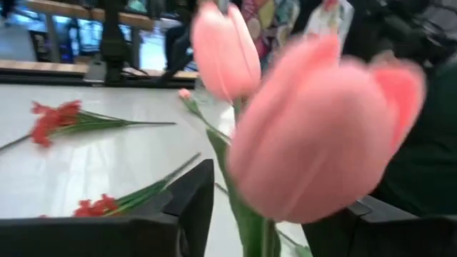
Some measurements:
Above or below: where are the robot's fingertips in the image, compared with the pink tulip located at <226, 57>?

below

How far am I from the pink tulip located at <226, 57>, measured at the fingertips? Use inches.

2.2 inches

